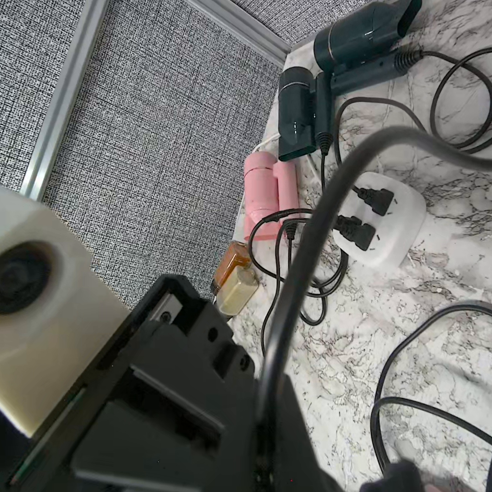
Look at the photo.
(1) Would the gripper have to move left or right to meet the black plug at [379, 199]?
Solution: right
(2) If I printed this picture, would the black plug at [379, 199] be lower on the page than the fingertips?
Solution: no
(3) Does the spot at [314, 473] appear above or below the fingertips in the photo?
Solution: below
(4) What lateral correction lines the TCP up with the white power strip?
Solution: right: 0.135 m
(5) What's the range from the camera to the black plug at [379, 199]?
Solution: 0.365 m
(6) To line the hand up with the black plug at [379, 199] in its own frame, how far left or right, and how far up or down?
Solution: right: 0.121 m, down: 0.061 m
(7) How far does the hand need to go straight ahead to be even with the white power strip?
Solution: 0.248 m
